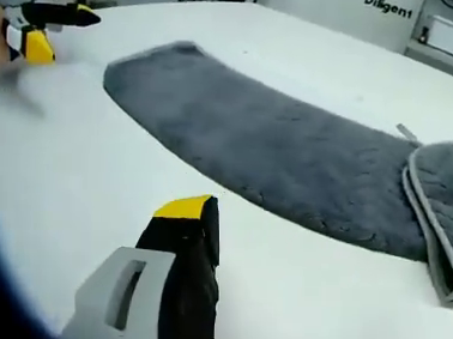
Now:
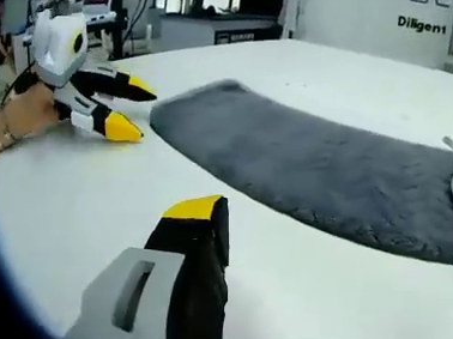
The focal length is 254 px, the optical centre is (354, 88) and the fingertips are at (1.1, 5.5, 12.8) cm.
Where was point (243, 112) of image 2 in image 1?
[198, 77]
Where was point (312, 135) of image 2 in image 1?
[267, 110]
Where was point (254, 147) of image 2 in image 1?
[207, 118]
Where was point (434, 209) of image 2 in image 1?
[384, 199]
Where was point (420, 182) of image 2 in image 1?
[372, 170]
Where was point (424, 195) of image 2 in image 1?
[376, 184]
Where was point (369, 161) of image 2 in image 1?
[323, 142]
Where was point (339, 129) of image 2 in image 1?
[295, 106]
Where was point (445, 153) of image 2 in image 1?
[400, 142]
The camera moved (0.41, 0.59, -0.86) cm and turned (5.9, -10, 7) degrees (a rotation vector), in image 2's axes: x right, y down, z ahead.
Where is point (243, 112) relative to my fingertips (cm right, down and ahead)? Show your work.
Same point in image 1: (198, 77)
Lens distortion: too large to triangulate
Depth by eye ~ 30.7 cm
Right of the camera ~ -14.3 cm
Down from the camera ~ 3.1 cm
From the fingertips = (right, down, depth) - fingertips = (-14.3, 3.1, 30.7) - (1.1, 5.5, 12.8) = (-15.4, -2.4, 17.9) cm
Between the fingers? no
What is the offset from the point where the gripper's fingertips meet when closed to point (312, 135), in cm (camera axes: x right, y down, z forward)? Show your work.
Same point in image 1: (267, 110)
Lens distortion: small
Without the rotation = (267, 110) rotated by (-5.9, 10, -7) degrees = (318, 143)
Parallax in y = 143 - 135 = 8 px, too small to triangulate
Depth by eye ~ 28.7 cm
Right of the camera ~ -4.8 cm
Down from the camera ~ 5.5 cm
From the fingertips = (right, down, depth) - fingertips = (-4.8, 5.5, 28.7) - (1.1, 5.5, 12.8) = (-5.9, 0.0, 15.9) cm
Between the fingers? no
